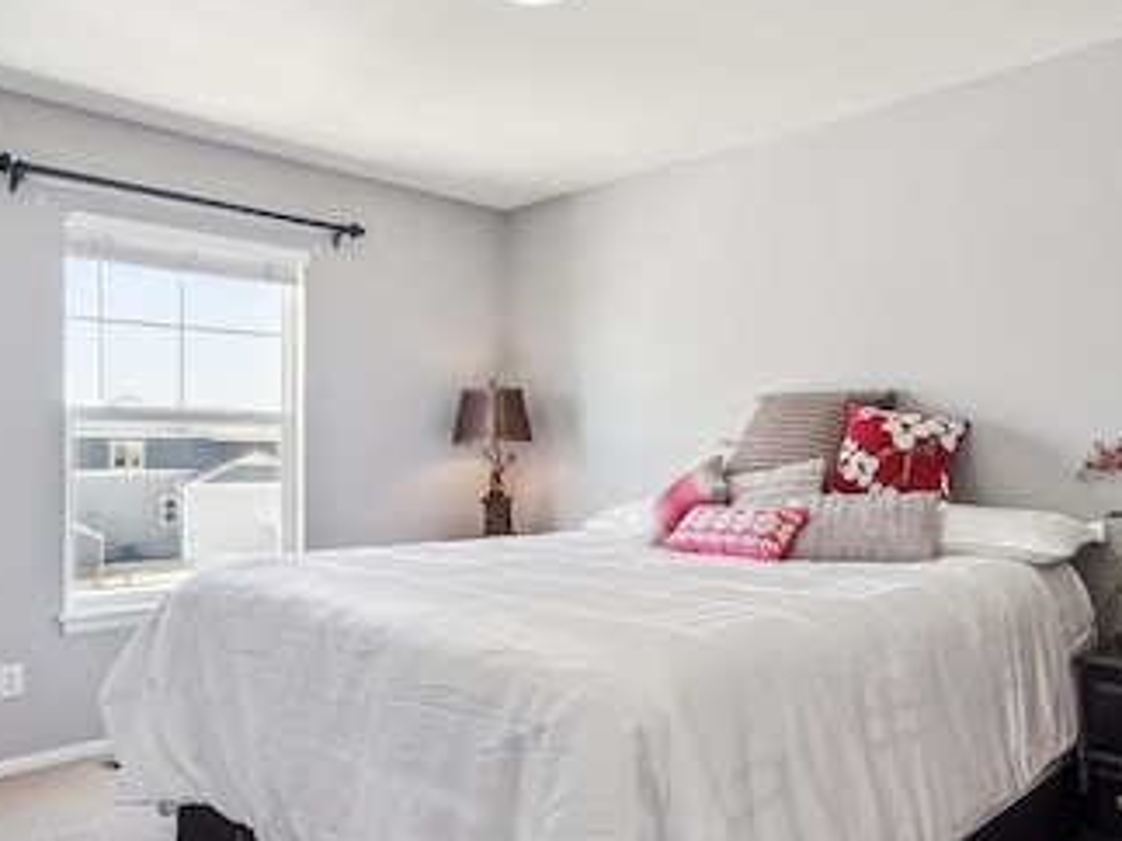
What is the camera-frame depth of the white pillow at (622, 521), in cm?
341.2
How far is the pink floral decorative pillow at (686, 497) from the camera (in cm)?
324.0
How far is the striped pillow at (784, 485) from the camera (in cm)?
313.5
